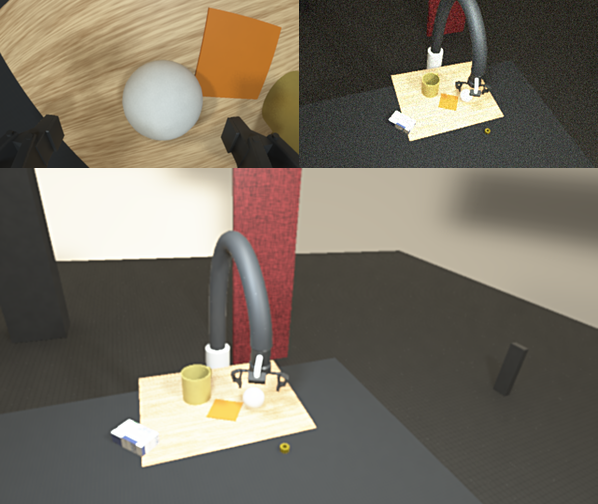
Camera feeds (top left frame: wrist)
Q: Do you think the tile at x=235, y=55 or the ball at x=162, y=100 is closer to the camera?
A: the ball
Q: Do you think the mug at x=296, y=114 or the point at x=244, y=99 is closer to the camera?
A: the mug at x=296, y=114
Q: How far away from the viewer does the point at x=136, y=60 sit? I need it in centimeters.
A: 16.6cm
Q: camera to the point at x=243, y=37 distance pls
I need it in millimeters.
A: 155mm
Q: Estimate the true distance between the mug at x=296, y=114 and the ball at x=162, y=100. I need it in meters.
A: 0.150m
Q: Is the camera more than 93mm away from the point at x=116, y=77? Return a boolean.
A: true
